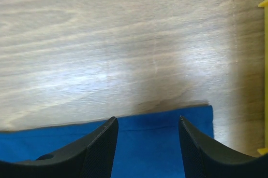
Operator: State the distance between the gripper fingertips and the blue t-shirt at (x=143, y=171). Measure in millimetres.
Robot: 73 millimetres
